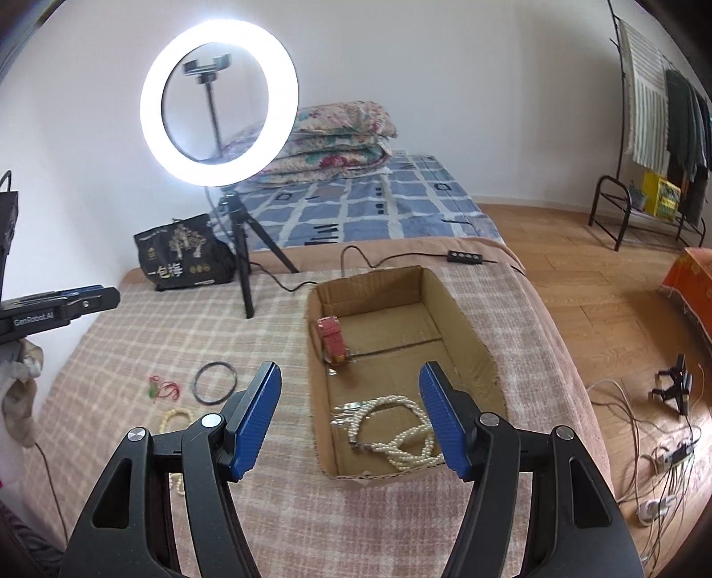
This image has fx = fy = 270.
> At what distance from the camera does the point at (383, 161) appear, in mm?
1012
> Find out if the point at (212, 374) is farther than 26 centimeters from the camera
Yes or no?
Yes
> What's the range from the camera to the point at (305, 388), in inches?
12.3
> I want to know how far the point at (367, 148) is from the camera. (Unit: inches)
38.7
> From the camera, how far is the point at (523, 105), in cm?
105.7
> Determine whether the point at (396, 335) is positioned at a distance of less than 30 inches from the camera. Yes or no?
Yes
